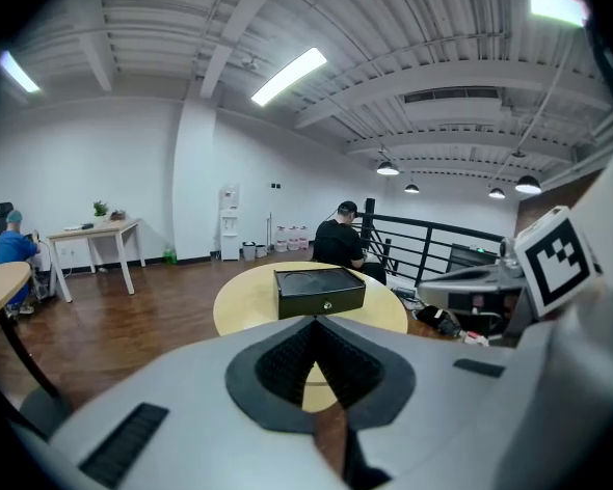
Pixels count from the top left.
**I'm trying to figure out how much farther back the surface at (231, 171) is than the surface at (341, 102). Any idea? Use a full sentence.**
The surface at (231, 171) is farther from the camera than the surface at (341, 102) by 1.7 feet.

**Find the distance between the surface at (194, 262) and the camera. Use a full sentence.**
The camera is separated from the surface at (194, 262) by 7.5 feet.

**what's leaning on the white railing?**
The railing is black, not white, and I can't make out anything clearly leaning on it.

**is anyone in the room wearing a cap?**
Yes, the person in dark clothes near the railing has a dark cap on.

**From where the camera stands, is the surface at (342, 97) or the surface at (341, 187) closer? Use a full sentence.**
Checking the surface at (342, 97) against the surface at (341, 187), the one with less depth is the surface at (342, 97).

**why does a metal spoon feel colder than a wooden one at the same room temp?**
Metal conducts heat away from your hand faster than wood does.

**is the surface at (420, 131) behind the box at (320, 293) depth-wise**
Yes.

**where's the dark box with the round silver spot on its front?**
on the round light yellow table

